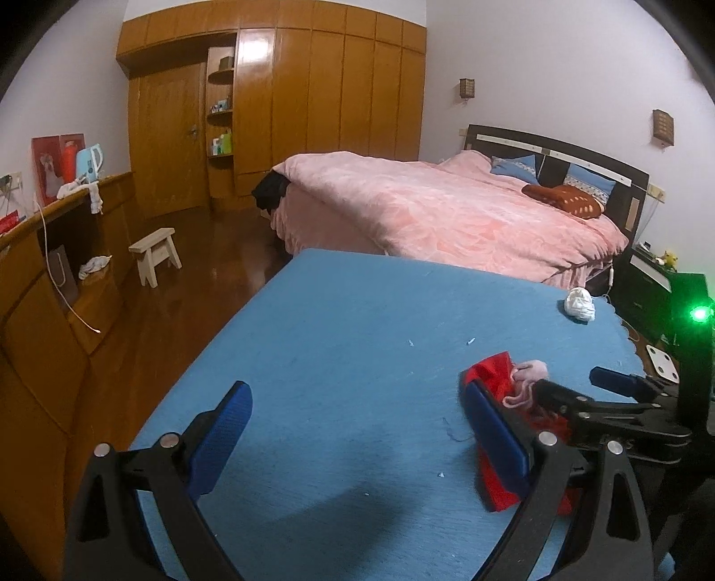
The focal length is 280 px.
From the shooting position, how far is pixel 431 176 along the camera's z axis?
4.231 ft

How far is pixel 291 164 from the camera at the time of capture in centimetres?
133.5

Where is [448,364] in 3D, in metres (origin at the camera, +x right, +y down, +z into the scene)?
(0.088, 0.058, 0.251)

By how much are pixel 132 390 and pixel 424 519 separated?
1.04m

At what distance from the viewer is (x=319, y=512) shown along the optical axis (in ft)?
0.45

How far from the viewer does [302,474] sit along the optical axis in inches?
6.22

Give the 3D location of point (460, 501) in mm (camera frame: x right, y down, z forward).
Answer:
(70, 133, 140)

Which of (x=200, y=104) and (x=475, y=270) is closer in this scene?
(x=475, y=270)

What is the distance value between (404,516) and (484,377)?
0.14 meters

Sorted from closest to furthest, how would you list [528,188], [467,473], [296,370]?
1. [467,473]
2. [296,370]
3. [528,188]

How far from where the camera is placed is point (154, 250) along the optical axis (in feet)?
4.12

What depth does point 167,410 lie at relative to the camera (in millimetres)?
183

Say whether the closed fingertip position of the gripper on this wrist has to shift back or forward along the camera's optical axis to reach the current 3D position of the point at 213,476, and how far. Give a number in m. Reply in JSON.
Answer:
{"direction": "back", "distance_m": 0.063}

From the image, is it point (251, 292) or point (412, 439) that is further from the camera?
point (251, 292)

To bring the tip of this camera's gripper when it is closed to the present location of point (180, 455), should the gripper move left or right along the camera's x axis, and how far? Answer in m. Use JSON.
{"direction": "left", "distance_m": 0.053}

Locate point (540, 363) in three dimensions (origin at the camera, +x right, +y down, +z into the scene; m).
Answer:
(0.159, 0.051, 0.197)

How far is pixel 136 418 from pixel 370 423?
2.932ft

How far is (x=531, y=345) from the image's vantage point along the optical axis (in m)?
0.28

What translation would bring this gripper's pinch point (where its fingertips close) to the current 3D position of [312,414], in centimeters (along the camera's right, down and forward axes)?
(-3.6, 5.1, 7.1)

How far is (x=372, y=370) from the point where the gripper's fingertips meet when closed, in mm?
116

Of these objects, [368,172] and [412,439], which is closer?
[412,439]

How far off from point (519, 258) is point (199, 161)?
10.875ft

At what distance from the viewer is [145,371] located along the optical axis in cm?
79.0

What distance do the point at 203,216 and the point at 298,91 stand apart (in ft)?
5.39

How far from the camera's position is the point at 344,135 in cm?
264.8

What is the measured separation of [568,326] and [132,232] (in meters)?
2.12

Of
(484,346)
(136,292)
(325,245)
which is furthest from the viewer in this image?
(136,292)
